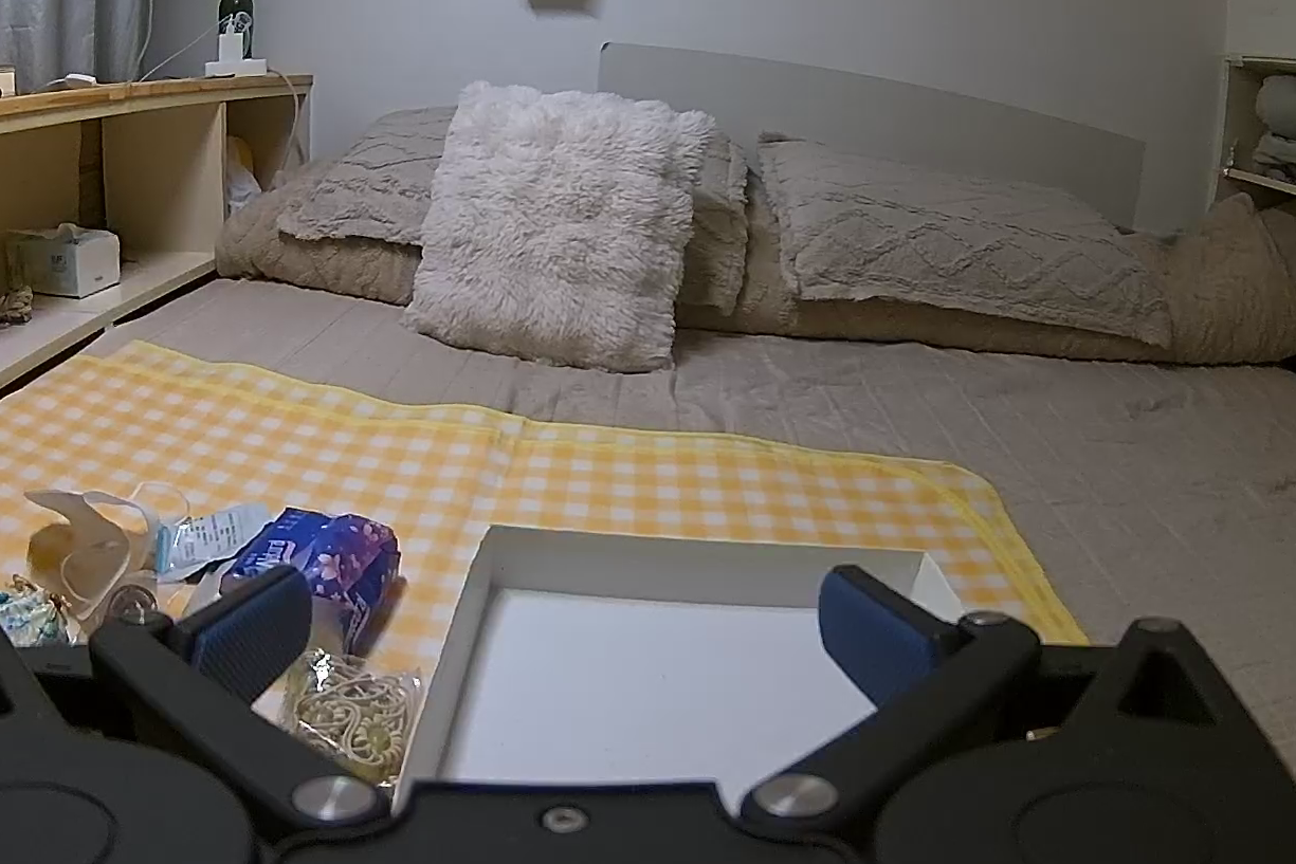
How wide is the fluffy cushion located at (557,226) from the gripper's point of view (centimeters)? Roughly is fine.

Just about 34 centimetres.

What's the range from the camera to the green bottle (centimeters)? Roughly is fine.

131 centimetres from the camera.

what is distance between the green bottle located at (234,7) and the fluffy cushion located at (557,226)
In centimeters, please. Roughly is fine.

About 89 centimetres.

